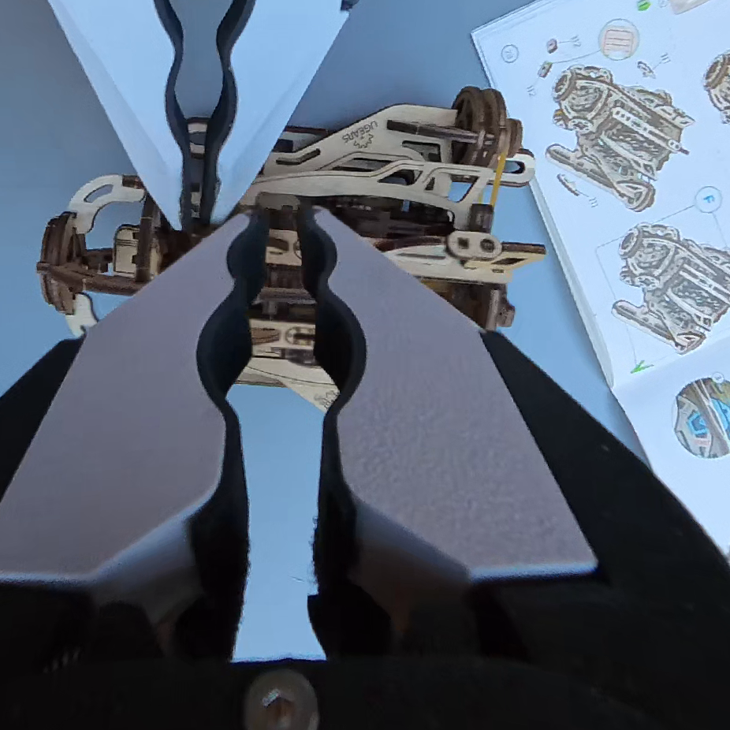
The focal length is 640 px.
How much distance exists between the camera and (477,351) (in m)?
0.10

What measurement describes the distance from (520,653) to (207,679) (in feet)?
0.09

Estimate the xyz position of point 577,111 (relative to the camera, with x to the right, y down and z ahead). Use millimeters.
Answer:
(80, -99, 240)

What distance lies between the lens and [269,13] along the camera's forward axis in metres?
0.12

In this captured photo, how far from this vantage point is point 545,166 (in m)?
0.24

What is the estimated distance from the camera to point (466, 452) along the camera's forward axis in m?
0.08

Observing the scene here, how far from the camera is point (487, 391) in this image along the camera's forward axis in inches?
3.54

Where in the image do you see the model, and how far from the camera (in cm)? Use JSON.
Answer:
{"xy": [387, 158], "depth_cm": 19.4}

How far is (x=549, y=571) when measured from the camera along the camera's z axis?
7.1 centimetres

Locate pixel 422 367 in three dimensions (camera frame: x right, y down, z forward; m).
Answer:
(0.008, -0.001, 0.092)

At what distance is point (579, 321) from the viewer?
27.0 centimetres

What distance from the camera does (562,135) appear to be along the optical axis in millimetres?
242
